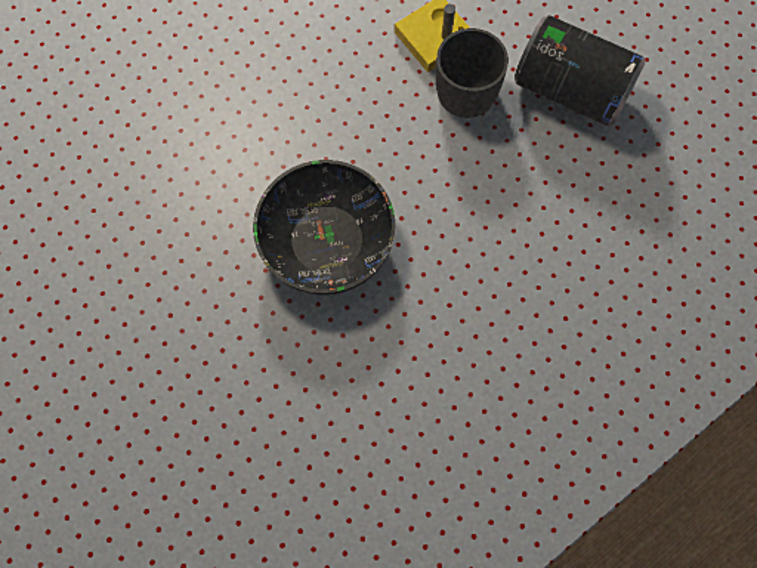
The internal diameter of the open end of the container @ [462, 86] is 6.4 cm.
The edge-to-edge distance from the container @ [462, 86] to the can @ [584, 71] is 1.0 cm.
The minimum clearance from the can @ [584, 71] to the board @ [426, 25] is 5.9 cm.
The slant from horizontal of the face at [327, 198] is 34°.
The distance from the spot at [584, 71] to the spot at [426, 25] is 18.0 cm.
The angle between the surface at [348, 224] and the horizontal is 2°.
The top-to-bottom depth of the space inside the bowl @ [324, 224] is 4.0 cm.
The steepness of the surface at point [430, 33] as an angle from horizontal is 0°.
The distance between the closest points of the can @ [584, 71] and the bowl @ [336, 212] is 18.0 cm.
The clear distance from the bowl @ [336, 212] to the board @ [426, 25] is 14.9 cm.
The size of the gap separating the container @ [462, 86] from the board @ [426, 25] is 0.9 cm.
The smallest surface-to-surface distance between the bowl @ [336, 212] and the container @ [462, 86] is 11.6 cm.
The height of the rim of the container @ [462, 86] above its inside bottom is 6.0 cm.
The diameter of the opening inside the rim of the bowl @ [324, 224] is 12.7 cm.
